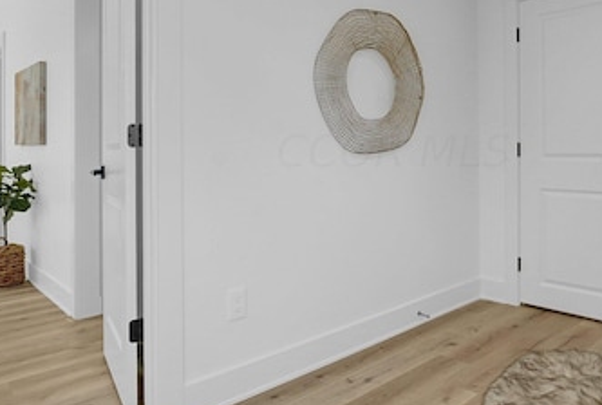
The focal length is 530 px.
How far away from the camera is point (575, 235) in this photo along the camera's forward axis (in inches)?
111

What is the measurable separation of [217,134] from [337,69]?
2.31 feet

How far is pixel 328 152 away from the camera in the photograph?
2466mm

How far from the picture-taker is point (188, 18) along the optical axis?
1.95 meters

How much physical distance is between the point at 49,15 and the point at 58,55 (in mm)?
396

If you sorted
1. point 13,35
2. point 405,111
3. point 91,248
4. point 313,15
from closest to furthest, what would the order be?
point 313,15 < point 405,111 < point 91,248 < point 13,35

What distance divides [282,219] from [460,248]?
1.39 m

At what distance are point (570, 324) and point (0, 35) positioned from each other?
17.8ft

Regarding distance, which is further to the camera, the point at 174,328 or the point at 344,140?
the point at 344,140

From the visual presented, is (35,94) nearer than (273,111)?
No

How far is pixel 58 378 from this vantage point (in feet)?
8.42

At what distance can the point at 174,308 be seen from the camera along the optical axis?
2024mm

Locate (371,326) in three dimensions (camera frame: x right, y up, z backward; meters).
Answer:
(0.37, -0.61, -2.68)

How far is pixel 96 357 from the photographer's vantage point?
2805 millimetres

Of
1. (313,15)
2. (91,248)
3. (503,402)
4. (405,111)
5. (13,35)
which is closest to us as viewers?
(503,402)

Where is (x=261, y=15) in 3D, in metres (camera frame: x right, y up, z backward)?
(-0.15, 0.77, -2.15)

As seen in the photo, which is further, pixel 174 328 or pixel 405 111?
pixel 405 111

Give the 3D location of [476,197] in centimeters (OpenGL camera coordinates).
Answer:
(114, 3, -328)

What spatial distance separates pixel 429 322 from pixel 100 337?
5.76 ft

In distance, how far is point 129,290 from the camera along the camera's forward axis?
209 centimetres

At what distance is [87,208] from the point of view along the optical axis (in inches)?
134

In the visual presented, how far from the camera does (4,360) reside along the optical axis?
2.83 metres

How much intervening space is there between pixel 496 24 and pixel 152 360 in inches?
103
